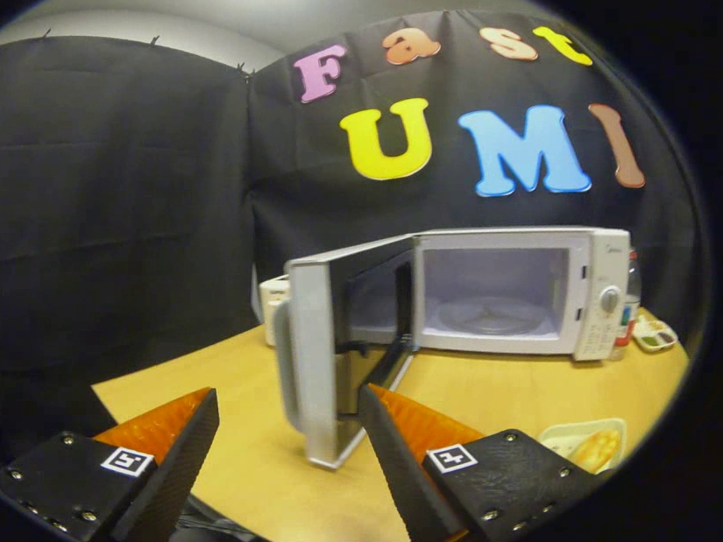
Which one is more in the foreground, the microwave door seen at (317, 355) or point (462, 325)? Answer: the microwave door seen at (317, 355)
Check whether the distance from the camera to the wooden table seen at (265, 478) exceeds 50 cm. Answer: nope
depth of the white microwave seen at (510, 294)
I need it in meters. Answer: 0.647 m
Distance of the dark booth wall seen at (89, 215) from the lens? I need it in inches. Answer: 20.1 in
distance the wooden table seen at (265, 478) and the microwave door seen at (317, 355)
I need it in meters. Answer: 0.200 m
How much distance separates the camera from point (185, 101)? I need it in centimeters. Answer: 75.1 cm
